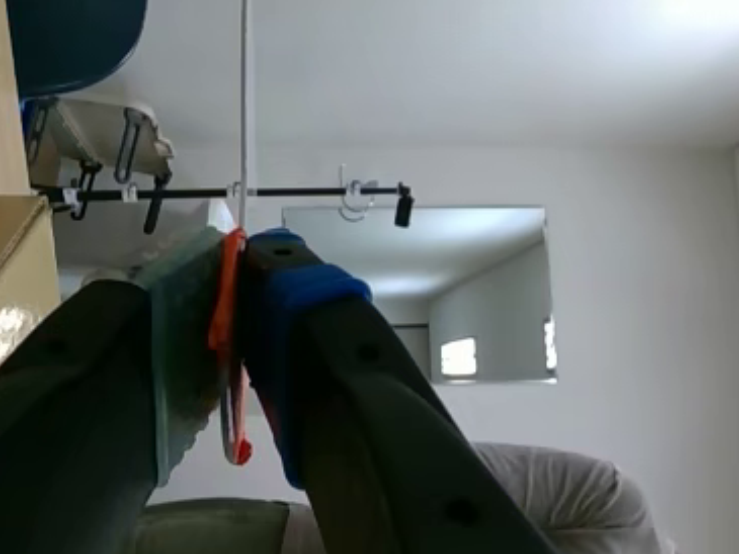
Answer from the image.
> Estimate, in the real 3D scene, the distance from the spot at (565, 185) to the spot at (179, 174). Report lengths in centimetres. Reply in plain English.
The vector from the spot at (565, 185) to the spot at (179, 174) has a length of 125 centimeters.
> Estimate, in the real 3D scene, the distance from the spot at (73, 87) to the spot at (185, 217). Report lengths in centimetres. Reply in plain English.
The vector from the spot at (73, 87) to the spot at (185, 217) has a length of 184 centimeters.
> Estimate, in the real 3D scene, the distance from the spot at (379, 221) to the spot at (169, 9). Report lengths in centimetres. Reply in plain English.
The vector from the spot at (379, 221) to the spot at (169, 9) has a length of 116 centimeters.
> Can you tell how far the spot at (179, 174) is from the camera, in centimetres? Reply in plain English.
Relative to the camera, the spot at (179, 174) sits at a depth of 248 centimeters.
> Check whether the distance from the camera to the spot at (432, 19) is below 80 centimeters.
no
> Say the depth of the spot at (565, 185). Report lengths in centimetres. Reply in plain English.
The camera sees the spot at (565, 185) at a depth of 263 centimeters.
